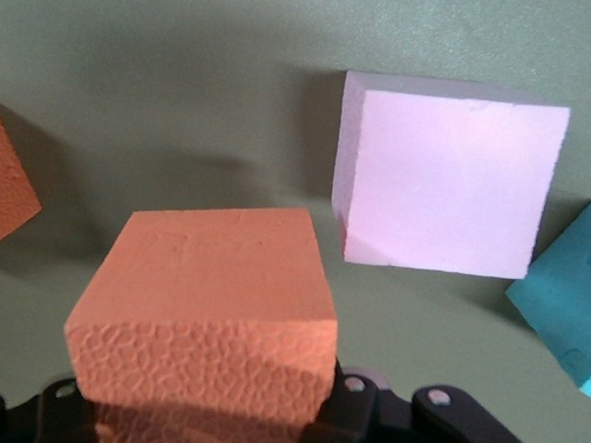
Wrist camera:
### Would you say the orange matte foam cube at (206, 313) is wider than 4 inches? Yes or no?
no

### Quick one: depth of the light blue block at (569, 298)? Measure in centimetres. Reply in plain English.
Relative to the camera, the light blue block at (569, 298) sits at a depth of 18.3 centimetres.

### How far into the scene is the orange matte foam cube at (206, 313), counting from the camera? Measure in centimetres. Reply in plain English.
The orange matte foam cube at (206, 313) sits 9.8 centimetres from the camera.

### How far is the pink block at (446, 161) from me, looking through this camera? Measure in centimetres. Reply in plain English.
The pink block at (446, 161) sits 14.1 centimetres from the camera.

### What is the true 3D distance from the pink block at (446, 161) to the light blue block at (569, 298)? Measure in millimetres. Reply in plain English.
The distance from the pink block at (446, 161) to the light blue block at (569, 298) is 97 millimetres.

